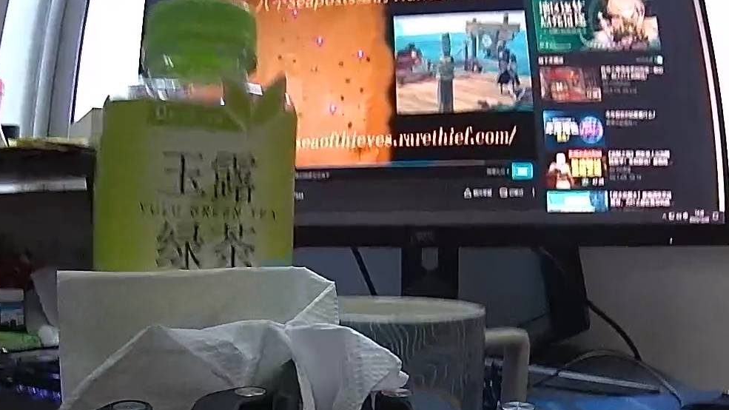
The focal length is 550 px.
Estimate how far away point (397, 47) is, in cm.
49.9
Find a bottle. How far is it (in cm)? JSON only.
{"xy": [195, 177], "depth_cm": 16.1}
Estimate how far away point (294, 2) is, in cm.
52.3
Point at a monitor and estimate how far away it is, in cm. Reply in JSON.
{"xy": [499, 77], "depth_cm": 47.2}
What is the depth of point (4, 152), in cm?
47.8
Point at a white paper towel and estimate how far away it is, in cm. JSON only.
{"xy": [158, 361], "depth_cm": 10.7}
